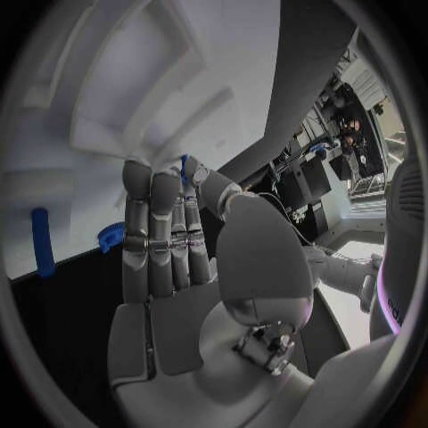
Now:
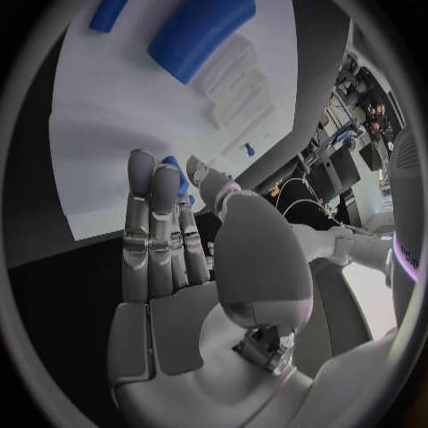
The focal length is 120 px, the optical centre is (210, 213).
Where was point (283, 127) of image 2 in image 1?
[252, 135]
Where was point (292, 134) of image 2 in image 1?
[263, 141]
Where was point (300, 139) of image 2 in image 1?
[273, 147]
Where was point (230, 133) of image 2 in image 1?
[144, 142]
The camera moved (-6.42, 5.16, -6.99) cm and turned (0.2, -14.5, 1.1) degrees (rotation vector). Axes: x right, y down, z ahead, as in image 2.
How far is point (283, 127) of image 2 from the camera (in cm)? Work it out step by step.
Same point in image 1: (252, 135)
Lens distortion: too large to triangulate
Depth ≈ 22.3 cm
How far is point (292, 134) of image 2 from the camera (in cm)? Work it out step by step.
Same point in image 1: (263, 141)
Lens distortion: too large to triangulate
Depth ≈ 28.3 cm
